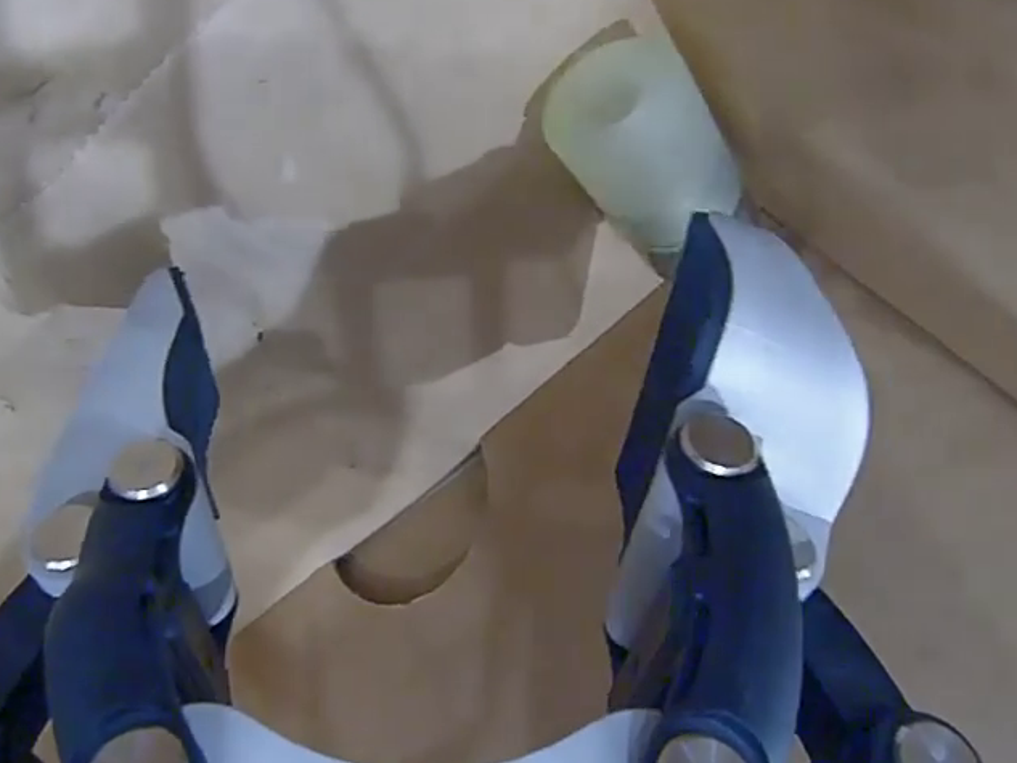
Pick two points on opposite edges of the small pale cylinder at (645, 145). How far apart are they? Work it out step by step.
Real span: about 2.5 cm
Edges: (586, 190), (704, 101)
Span in pixels = sqrt((704 - 586)^2 + (190 - 101)^2) = 148 px
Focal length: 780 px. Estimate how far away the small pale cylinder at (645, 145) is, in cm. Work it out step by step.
Distance from the camera = focal length * real span / span in pixels = 780 * 2.5 / 148 = 13.2 cm
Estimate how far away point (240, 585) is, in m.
0.188
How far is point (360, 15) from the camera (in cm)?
11.9
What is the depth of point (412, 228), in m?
0.146
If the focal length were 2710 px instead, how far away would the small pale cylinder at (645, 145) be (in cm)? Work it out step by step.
Distance from the camera = focal length * real span / span in pixels = 2710 * 2.5 / 148 = 45.8 cm
